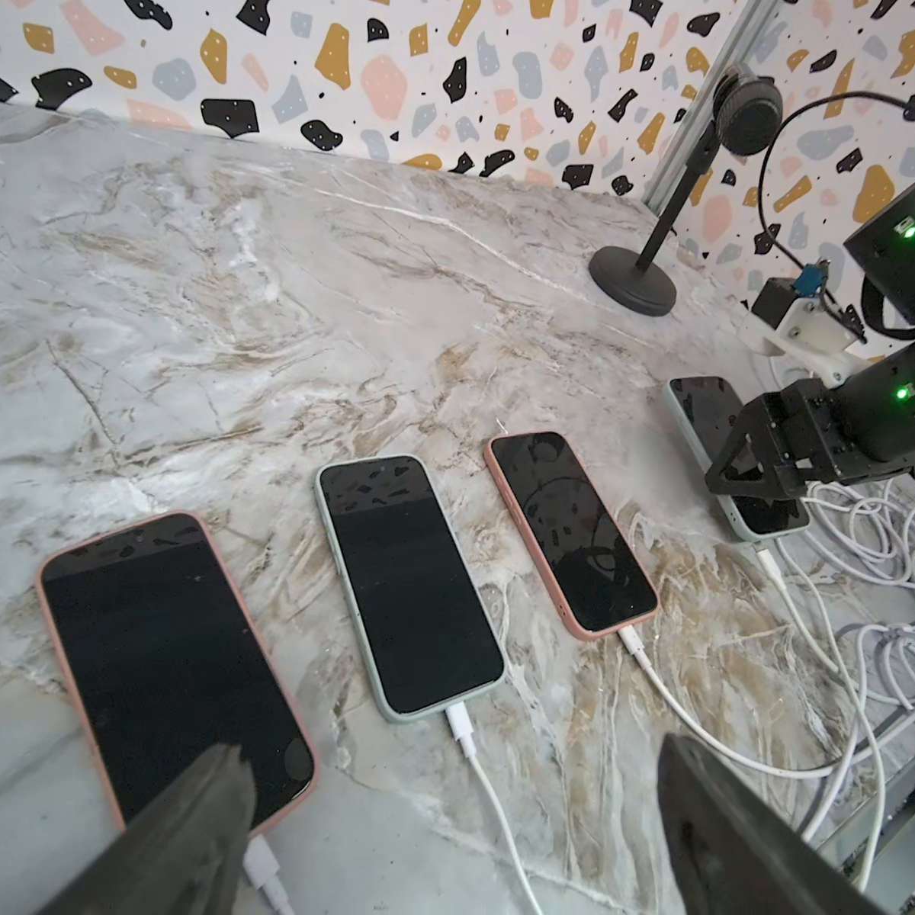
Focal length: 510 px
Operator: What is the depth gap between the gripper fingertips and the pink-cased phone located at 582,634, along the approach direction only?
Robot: about 168 mm
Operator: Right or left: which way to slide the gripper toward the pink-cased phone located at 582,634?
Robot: right
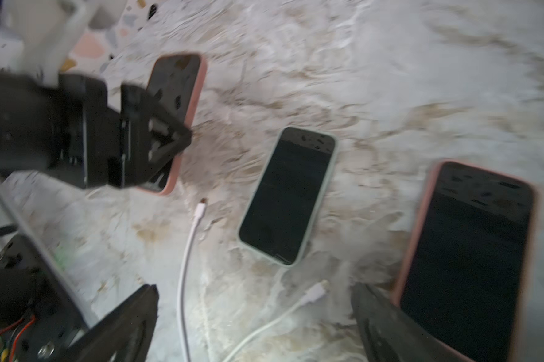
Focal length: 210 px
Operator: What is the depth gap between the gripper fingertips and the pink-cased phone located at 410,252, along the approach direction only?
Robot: about 74 mm
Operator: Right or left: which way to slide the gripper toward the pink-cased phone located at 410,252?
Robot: right
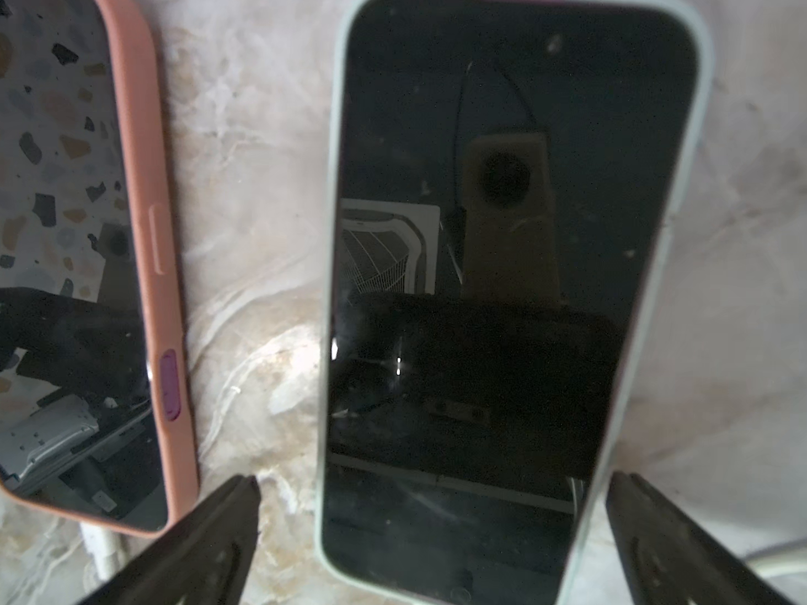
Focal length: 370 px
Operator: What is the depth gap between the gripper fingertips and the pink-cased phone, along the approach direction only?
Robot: about 27 mm
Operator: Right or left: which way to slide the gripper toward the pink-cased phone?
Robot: left
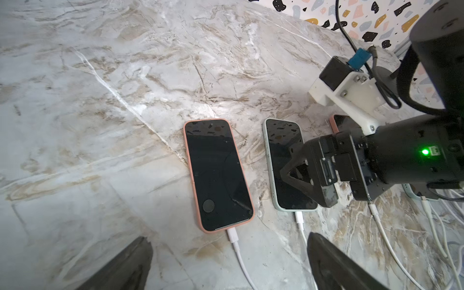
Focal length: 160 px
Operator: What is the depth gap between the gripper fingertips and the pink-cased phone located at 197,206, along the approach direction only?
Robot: about 83 mm
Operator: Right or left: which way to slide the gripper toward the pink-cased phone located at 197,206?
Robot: left
